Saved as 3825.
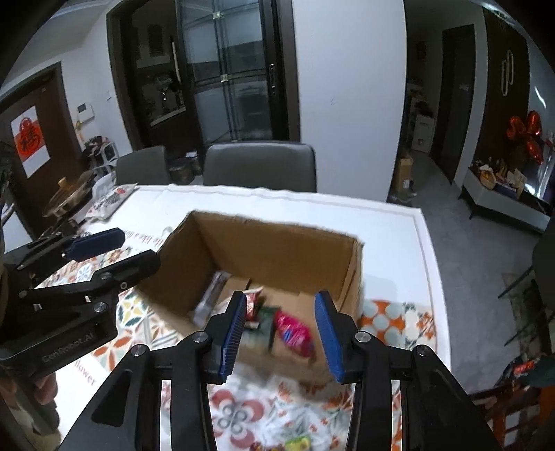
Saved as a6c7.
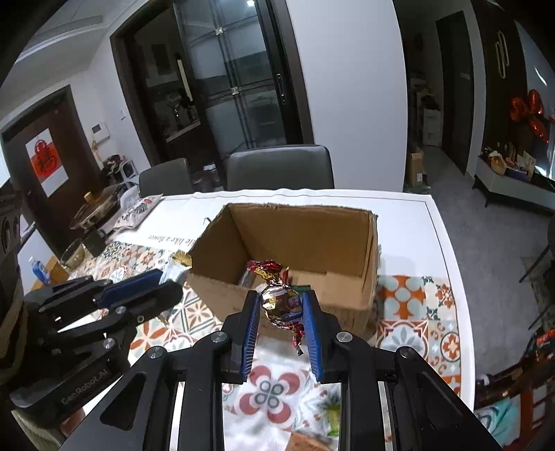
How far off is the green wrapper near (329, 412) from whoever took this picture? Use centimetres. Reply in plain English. The camera is separated from the green wrapper near (329, 412) by 20.9 centimetres.
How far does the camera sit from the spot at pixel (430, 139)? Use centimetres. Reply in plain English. The z-distance from the camera to the spot at pixel (430, 139) is 240.5 centimetres.
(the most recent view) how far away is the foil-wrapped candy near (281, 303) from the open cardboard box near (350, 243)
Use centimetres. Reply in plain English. The open cardboard box near (350, 243) and the foil-wrapped candy near (281, 303) sit about 22.1 centimetres from each other.
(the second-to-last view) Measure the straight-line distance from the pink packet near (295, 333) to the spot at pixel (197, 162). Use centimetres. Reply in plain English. A string stretched from the pink packet near (295, 333) to the spot at pixel (197, 162) would measure 234.9 centimetres.
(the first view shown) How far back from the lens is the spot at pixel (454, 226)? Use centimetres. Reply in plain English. The distance between the lens and the spot at pixel (454, 226) is 143.1 centimetres.
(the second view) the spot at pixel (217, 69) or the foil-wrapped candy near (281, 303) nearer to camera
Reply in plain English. Of the foil-wrapped candy near (281, 303) and the spot at pixel (217, 69), the one nearer the lens is the foil-wrapped candy near (281, 303).
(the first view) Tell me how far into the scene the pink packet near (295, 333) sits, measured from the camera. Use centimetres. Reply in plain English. The camera sees the pink packet near (295, 333) at a depth of 25.4 centimetres.
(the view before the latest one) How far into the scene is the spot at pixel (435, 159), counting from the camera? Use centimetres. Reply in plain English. Along the camera's viewing axis, the spot at pixel (435, 159) is 236.0 centimetres out.
